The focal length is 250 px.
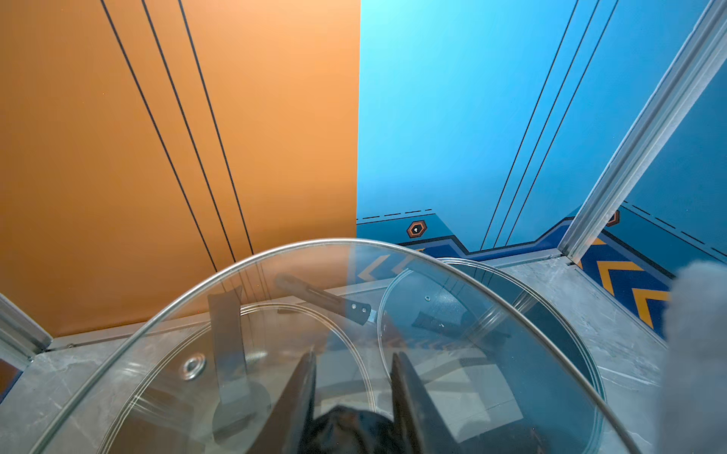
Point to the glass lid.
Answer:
(275, 275)

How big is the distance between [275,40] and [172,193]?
0.259 metres

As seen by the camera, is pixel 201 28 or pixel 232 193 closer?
pixel 201 28

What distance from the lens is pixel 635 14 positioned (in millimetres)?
398

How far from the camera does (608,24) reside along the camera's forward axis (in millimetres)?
397

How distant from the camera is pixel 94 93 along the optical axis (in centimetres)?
30.1

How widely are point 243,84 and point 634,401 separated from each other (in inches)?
29.16

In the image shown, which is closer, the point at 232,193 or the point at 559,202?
the point at 232,193

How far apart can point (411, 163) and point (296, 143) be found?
7.94 inches

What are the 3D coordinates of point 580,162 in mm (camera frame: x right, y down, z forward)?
(488, -123, 550)

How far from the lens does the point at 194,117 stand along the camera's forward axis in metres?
0.339

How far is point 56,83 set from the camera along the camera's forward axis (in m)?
0.288

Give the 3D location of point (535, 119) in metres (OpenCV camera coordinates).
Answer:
(0.330, -0.177, 0.465)

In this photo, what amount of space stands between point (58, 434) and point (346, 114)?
379mm

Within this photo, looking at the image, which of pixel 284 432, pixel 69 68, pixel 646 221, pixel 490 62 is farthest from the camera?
pixel 646 221

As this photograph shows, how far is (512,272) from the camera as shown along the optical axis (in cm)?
60.5

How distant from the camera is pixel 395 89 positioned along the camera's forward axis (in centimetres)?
37.9

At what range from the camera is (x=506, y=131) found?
0.465 m
